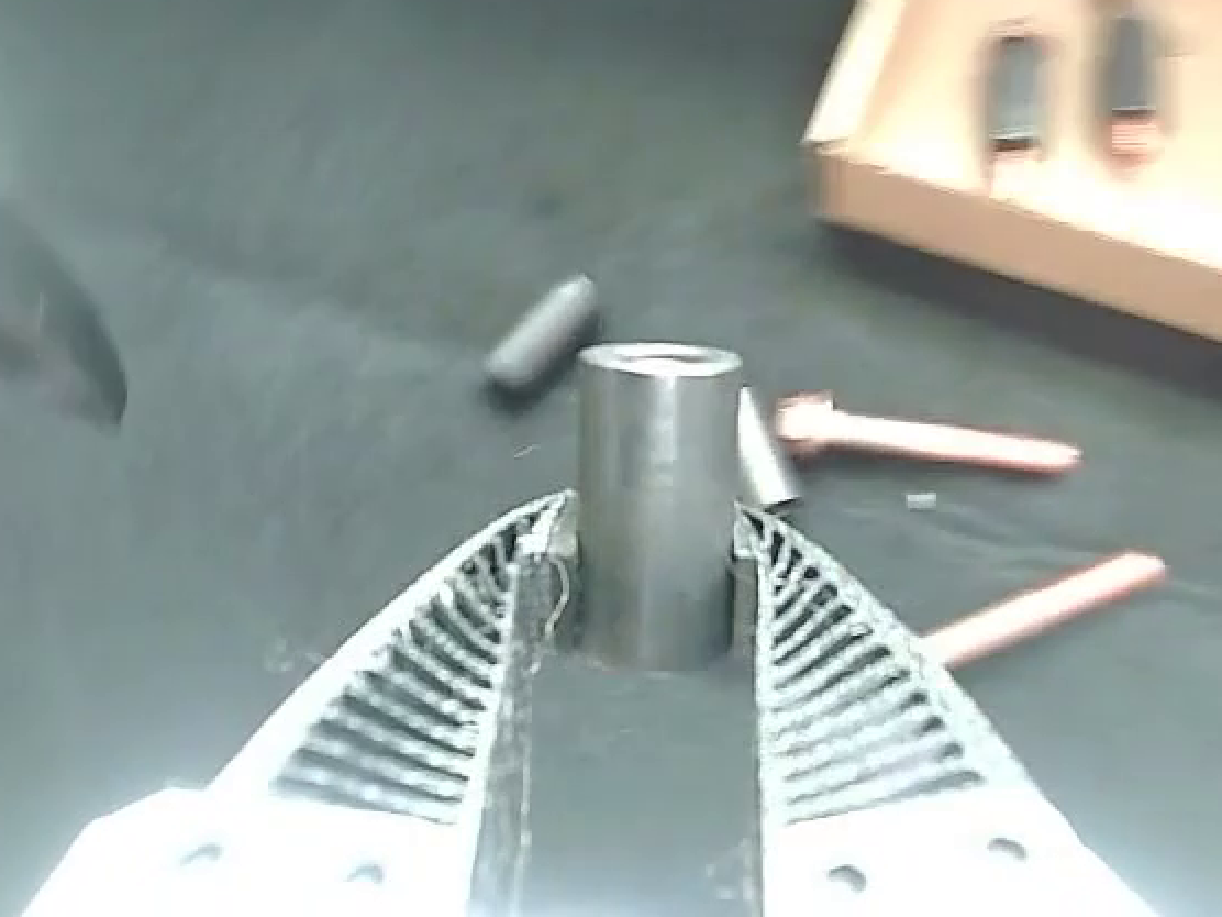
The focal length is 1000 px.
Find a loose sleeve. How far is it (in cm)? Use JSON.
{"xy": [541, 335], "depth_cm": 30.7}
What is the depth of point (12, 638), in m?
0.320
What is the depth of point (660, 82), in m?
0.357
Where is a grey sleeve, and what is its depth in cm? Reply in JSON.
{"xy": [658, 451], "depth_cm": 11.5}
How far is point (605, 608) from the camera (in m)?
0.119
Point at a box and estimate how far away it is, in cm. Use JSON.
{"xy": [1069, 247], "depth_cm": 27.8}
